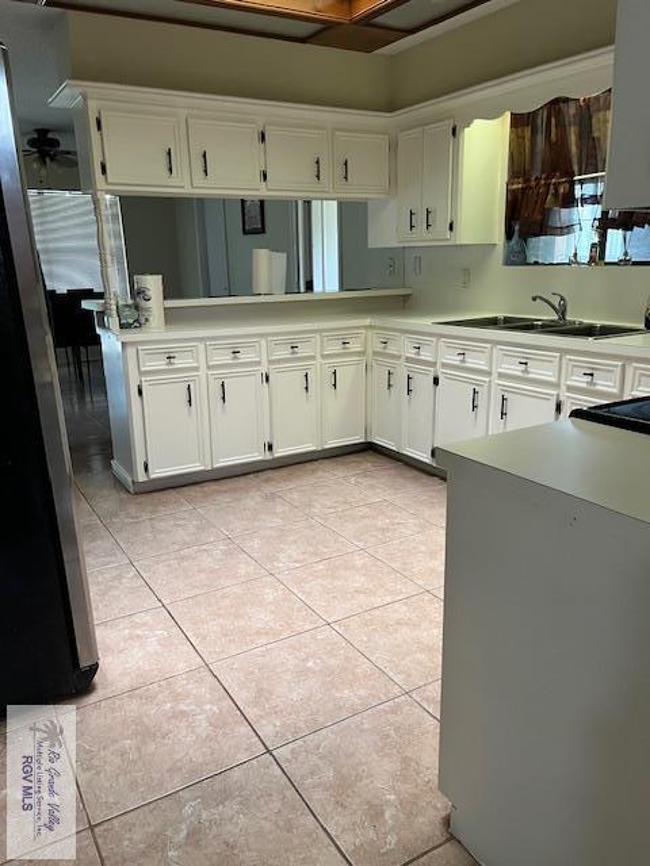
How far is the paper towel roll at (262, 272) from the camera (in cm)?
430.9
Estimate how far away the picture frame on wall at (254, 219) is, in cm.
432.4
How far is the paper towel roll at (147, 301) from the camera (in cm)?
378.5
